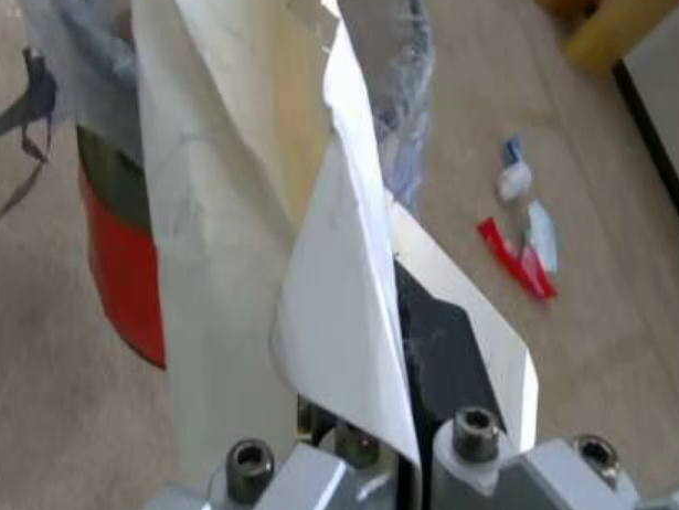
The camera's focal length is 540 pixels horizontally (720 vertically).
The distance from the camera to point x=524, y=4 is 1.79 m.
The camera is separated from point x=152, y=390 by 0.59 m.
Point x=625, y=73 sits 2.07 m from the camera.
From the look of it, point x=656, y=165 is 2.04 m from the camera.
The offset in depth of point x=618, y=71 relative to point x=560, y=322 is 0.88 m.
